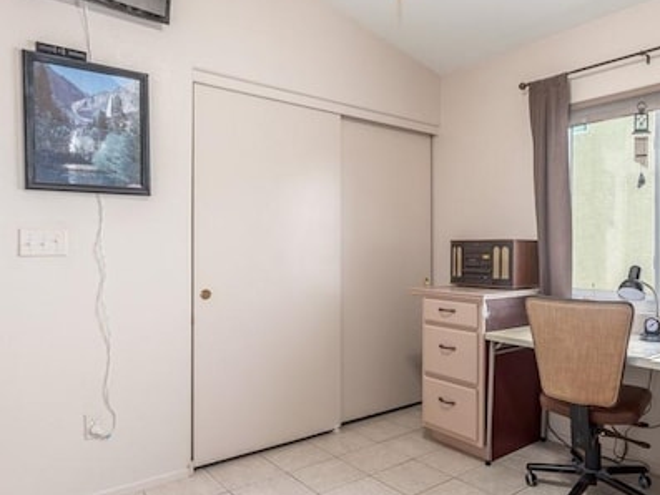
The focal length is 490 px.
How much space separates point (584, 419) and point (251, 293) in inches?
73.7

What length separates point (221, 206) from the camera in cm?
283

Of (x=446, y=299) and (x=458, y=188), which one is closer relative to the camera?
(x=446, y=299)

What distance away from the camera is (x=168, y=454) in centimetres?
266

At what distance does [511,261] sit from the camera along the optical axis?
2.79 m

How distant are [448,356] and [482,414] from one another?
0.38 meters

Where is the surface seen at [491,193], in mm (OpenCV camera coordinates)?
(1142, -379, 3326)

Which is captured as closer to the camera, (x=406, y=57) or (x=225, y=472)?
(x=225, y=472)

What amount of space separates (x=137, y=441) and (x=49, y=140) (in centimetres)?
146

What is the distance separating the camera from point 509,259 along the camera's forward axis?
110 inches

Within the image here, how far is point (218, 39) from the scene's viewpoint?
279 cm

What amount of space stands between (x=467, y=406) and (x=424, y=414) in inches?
15.1

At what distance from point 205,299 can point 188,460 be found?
0.85 metres

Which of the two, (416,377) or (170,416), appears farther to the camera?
(416,377)

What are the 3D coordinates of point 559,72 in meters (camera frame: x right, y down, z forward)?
(1.43, -1.09, 2.88)

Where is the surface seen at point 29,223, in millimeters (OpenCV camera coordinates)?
(-1274, -102, 2331)

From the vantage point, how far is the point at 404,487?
7.98 feet

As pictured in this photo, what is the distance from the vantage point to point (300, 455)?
114 inches

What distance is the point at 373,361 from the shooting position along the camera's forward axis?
3.49 meters

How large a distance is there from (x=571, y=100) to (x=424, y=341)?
172 cm

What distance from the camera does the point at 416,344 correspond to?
12.1 ft
